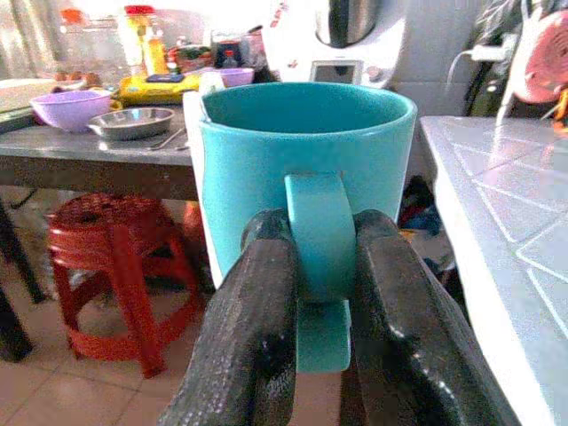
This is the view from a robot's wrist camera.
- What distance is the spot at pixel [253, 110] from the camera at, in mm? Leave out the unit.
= 158
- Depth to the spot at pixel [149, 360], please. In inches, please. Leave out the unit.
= 38
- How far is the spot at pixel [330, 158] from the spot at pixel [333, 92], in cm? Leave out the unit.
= 8
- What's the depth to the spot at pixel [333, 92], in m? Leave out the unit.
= 0.16
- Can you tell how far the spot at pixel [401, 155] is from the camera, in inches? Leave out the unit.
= 4
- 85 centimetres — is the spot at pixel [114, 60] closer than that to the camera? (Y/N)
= N
